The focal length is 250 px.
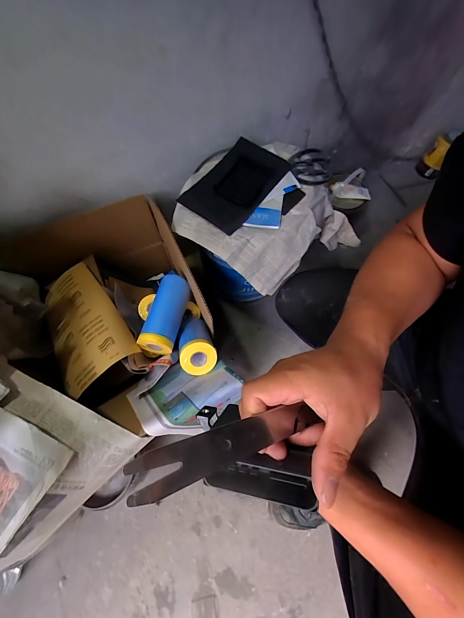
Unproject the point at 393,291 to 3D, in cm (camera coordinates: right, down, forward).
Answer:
(16.5, -1.8, 25.7)

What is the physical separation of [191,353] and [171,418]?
119mm

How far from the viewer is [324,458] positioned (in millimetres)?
168

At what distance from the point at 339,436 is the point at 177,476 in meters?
0.11

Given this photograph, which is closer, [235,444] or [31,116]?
[235,444]

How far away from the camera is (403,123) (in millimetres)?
885

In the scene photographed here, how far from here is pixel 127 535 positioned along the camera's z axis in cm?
59.7

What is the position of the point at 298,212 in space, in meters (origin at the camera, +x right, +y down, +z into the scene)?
(0.137, -0.200, 0.519)

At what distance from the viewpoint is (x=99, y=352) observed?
48.2cm

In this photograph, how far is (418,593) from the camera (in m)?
0.21

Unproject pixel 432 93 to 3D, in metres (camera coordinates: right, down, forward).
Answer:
(0.659, -0.709, 0.821)

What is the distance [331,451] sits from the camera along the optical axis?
0.17 meters

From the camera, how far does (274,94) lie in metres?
0.51

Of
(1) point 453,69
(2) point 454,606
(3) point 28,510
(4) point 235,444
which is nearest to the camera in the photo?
(4) point 235,444

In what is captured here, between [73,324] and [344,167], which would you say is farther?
[344,167]

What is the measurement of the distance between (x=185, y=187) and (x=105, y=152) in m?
0.17

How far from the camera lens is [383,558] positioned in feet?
0.73

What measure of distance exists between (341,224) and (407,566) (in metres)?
0.58

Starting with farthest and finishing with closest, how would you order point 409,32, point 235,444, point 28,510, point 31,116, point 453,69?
point 453,69
point 409,32
point 31,116
point 28,510
point 235,444

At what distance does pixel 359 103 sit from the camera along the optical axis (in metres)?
0.70

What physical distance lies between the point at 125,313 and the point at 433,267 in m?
0.58

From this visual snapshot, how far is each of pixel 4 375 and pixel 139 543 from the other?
53.2cm
